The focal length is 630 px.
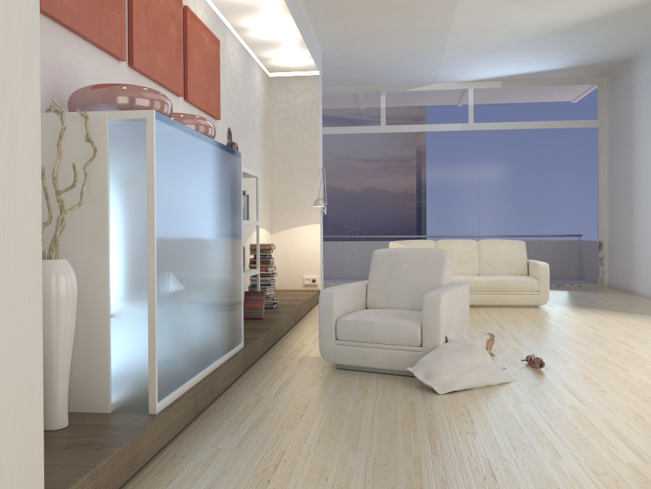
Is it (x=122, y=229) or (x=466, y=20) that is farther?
(x=466, y=20)

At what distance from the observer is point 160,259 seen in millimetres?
2946

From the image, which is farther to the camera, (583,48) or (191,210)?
(583,48)

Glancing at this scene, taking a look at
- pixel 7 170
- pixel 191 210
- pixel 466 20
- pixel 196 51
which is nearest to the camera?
pixel 7 170

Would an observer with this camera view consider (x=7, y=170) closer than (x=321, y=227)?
Yes

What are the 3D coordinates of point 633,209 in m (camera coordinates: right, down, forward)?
(4.69, -0.53, 9.71)

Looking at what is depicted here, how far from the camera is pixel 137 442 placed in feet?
8.60

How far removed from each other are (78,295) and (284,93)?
21.2 ft

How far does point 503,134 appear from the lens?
437 inches

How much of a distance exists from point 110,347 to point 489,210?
9.18 meters

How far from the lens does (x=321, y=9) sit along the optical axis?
24.2ft

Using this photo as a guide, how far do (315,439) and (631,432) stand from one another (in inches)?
61.1

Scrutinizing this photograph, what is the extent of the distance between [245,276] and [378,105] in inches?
313

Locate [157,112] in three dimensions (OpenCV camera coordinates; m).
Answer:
(-0.78, -0.61, 2.92)

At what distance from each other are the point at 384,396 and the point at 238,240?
1.47 m

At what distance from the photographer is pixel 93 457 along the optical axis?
236 centimetres

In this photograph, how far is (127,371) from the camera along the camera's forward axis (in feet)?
9.56

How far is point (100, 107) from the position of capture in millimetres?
3067

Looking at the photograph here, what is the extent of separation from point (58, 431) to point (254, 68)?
6.10 m

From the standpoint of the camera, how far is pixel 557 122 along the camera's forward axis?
11.0 m

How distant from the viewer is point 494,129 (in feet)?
36.4

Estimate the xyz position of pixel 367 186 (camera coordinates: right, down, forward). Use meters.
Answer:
(1.15, -1.58, 17.33)

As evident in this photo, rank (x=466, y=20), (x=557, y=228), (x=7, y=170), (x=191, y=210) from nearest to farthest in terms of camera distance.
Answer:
(x=7, y=170)
(x=191, y=210)
(x=466, y=20)
(x=557, y=228)
